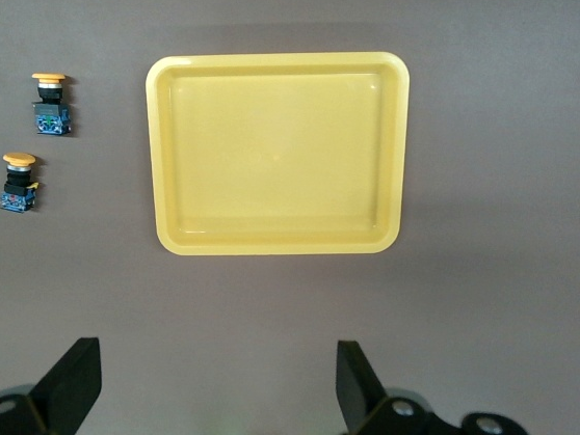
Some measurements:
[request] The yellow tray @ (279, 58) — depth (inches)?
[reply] 19.8in
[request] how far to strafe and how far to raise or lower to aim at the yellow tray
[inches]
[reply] Right: 2.0in, then up: 7.9in
